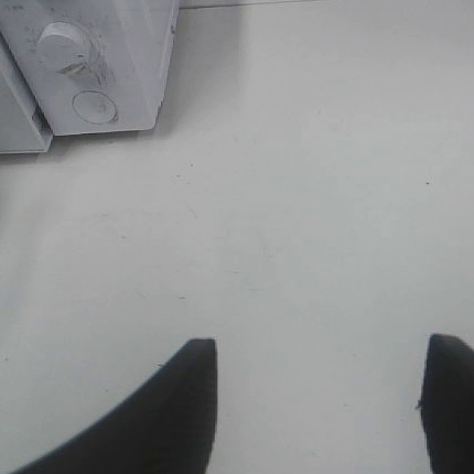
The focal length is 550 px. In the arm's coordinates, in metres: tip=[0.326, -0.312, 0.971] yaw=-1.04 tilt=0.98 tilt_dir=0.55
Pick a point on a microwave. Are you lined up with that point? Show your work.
Microwave: pixel (109, 56)
Spot straight below the gripper: below the picture
Error right in the picture ≈ -0.169 m
Error up in the picture ≈ 0.337 m
Picture right, in the arm's axes = (cos(yaw), sin(yaw)) = (cos(-1.04), sin(-1.04)) = (0.506, -0.862)
Picture up, in the arm's axes = (-sin(yaw), cos(yaw)) = (0.862, 0.506)
Move = error right × picture right + error up × picture up = -0.169 × (0.506, -0.862) + 0.337 × (0.862, 0.506) = (0.205, 0.316) m
Goal = tip + move = (0.326, -0.312) + (0.205, 0.316) = (0.531, 0.004) m
Distance to move = √(0.205² + 0.316²) = 0.377 m
Lined up (within 0.02 m)? 0.377 ≥ 0.02, so no
